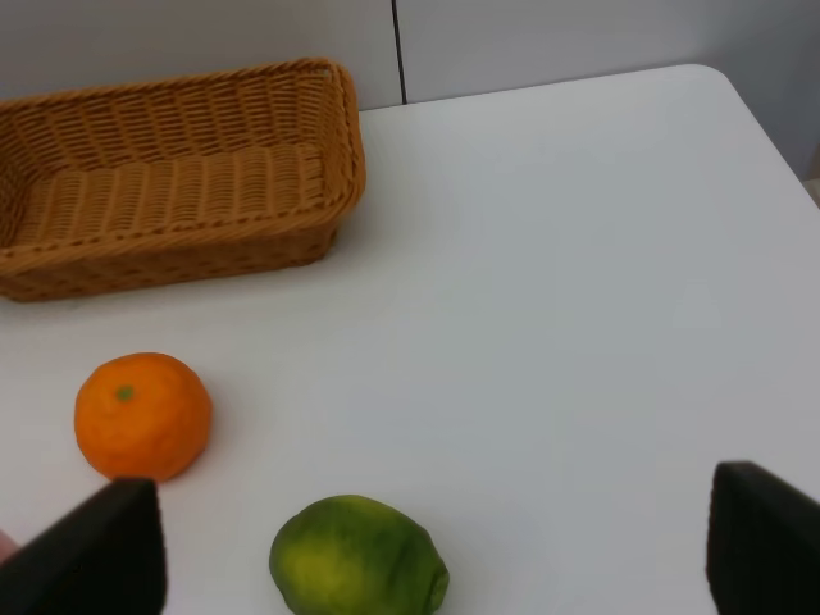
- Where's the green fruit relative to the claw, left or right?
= left
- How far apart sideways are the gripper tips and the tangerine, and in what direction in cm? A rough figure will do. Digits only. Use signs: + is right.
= -14
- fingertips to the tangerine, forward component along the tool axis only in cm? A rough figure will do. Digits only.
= 26
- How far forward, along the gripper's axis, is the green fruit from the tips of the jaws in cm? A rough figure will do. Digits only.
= 17
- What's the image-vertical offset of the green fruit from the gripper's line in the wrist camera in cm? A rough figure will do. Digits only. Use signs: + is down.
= 15
